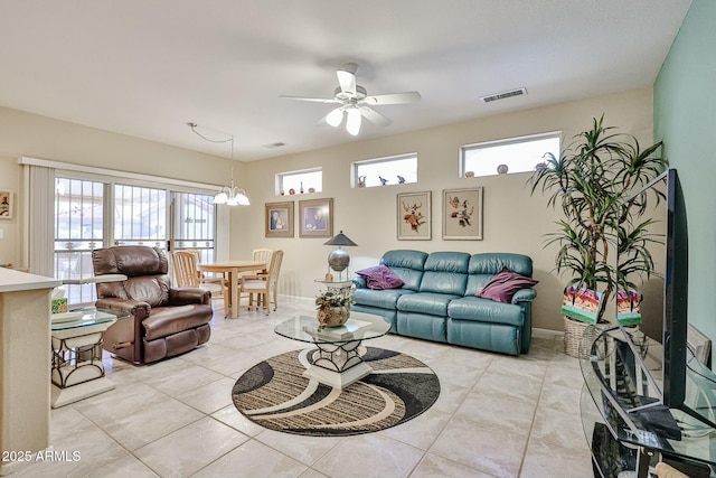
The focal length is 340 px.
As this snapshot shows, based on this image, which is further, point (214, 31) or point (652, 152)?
point (652, 152)

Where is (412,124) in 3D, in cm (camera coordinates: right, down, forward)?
(77, -162, 480)

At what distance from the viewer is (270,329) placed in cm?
434

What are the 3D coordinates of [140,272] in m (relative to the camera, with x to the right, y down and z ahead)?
(-2.38, 0.37, 3.69)

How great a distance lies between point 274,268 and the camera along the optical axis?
5359 millimetres

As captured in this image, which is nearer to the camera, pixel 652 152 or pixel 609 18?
pixel 609 18

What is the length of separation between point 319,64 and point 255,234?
452cm

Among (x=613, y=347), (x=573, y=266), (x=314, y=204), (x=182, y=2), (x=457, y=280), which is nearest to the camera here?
(x=613, y=347)

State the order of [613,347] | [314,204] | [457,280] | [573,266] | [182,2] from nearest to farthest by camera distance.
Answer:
1. [613,347]
2. [182,2]
3. [573,266]
4. [457,280]
5. [314,204]

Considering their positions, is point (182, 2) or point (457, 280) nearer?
point (182, 2)

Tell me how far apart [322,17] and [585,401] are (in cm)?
287

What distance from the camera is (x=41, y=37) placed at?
2703 millimetres

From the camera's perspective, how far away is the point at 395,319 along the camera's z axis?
4027 millimetres

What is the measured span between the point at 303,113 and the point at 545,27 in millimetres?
2787

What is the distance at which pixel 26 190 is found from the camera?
436cm

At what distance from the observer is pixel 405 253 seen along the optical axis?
4.81 meters

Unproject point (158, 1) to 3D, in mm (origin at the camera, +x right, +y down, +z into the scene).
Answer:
(-1367, -1624, 2312)

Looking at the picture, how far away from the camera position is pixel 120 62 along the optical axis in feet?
10.2

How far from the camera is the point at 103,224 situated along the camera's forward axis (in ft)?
16.9

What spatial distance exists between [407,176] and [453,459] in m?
4.07

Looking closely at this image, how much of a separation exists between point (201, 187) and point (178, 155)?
68 centimetres

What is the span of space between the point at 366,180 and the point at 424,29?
10.2ft

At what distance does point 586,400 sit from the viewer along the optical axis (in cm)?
158
